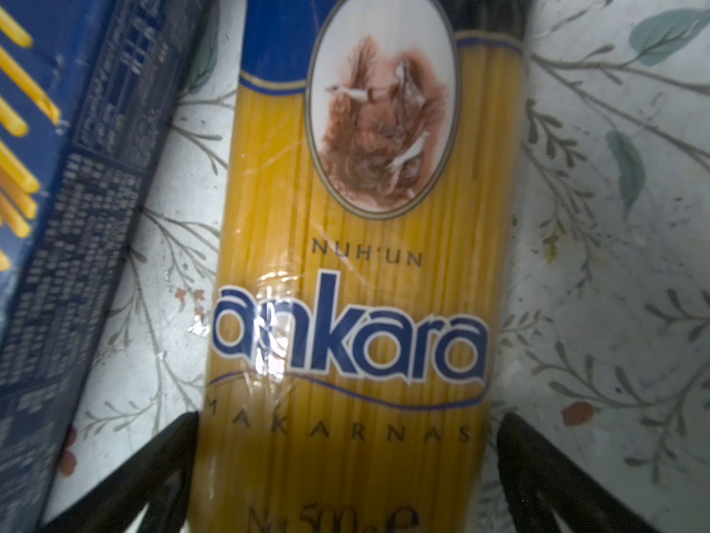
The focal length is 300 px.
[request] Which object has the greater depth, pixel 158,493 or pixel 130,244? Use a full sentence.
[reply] Of pixel 158,493 and pixel 130,244, the one sitting further away is pixel 130,244.
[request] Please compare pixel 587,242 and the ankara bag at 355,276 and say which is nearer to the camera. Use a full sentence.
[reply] For pixel 587,242 versus the ankara bag at 355,276, closer to the camera is the ankara bag at 355,276.
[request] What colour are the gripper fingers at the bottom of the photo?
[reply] Black
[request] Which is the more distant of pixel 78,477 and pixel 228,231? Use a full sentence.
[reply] Between pixel 78,477 and pixel 228,231, the one lying at greater depth is pixel 78,477.
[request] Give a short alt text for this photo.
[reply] Gripper over a packet of Ankara spaghetti
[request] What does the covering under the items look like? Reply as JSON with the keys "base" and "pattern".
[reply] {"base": "pale, whitish", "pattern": "leafy sprigs"}
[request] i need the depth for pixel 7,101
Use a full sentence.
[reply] Pixel 7,101 lies at roughly 6.4 cm from the camera.
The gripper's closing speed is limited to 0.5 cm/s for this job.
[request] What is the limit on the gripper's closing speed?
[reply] 0.5 cm/s
